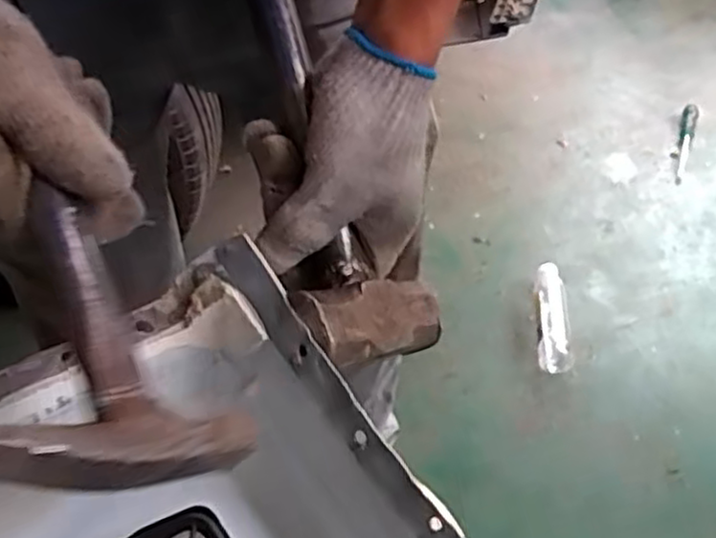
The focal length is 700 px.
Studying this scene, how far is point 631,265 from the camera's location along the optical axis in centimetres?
124.7

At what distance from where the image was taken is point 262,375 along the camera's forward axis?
33.3cm

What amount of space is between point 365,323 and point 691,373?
0.896 metres

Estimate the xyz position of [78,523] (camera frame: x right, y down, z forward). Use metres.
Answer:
(-0.126, 0.115, 0.335)

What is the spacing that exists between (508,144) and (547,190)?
0.174 metres

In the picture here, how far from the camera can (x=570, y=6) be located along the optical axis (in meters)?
2.111

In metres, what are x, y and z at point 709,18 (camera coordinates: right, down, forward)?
(1.038, -0.739, 1.984)

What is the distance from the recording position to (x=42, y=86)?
11.07 inches

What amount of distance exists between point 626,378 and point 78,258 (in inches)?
38.14

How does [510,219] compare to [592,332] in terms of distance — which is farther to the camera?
[510,219]

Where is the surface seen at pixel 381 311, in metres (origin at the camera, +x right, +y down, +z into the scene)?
(0.013, 0.021, 0.361)

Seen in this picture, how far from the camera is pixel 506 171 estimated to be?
1.429 meters

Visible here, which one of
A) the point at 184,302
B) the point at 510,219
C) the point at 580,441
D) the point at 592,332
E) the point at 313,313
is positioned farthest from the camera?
the point at 510,219

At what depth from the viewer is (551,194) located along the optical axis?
4.590ft

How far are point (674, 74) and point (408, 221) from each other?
66.57 inches

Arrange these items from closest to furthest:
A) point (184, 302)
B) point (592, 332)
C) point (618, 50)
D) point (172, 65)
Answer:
1. point (184, 302)
2. point (172, 65)
3. point (592, 332)
4. point (618, 50)

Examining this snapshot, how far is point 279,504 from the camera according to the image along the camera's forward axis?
0.335 m

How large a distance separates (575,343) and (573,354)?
0.185 feet

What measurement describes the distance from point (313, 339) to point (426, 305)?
0.096 m

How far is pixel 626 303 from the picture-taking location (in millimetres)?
1183

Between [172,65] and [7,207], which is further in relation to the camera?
[172,65]

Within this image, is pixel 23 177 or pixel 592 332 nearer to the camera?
pixel 23 177

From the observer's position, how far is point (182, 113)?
1.643 ft
